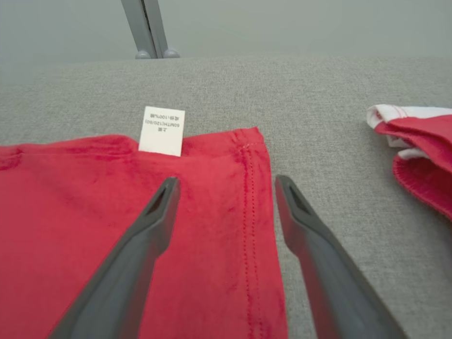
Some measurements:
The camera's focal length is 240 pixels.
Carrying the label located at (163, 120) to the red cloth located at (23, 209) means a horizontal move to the left in the frame.
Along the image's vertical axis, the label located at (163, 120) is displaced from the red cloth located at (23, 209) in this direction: up.
